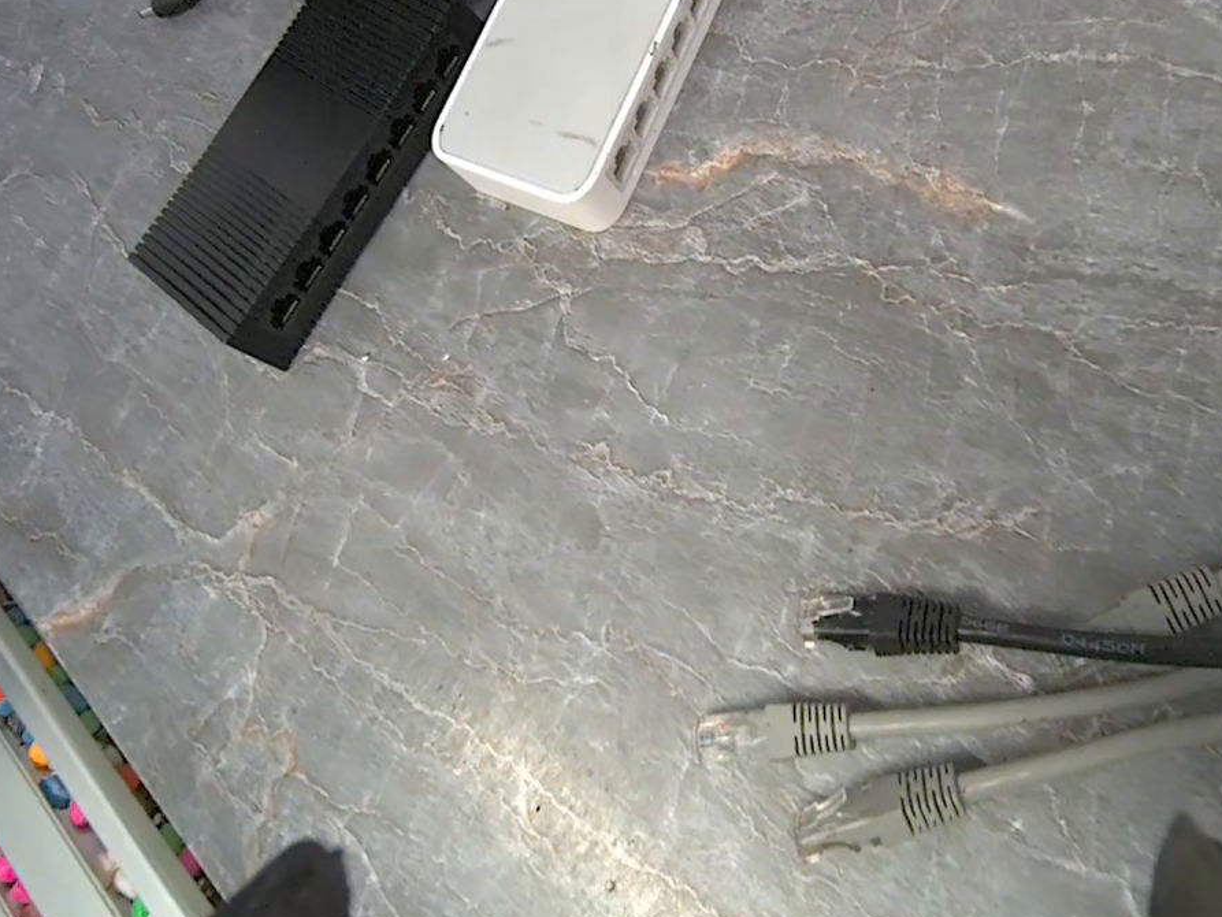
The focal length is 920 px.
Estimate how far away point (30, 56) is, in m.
0.441
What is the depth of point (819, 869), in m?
0.238
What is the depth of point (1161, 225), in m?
0.257
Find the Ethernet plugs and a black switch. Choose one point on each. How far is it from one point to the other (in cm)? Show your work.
Ethernet plugs: pixel (873, 626), depth ≈ 24.1 cm
Black switch: pixel (311, 145), depth ≈ 33.1 cm
Offset in the image plane ≈ 23.5 cm
Depth offset = 33.1 - 24.1 = 9.0 cm
Distance = √(offset in the image plane² + depth offset²) = √(23.5² + 9.0²) = 25.2 cm
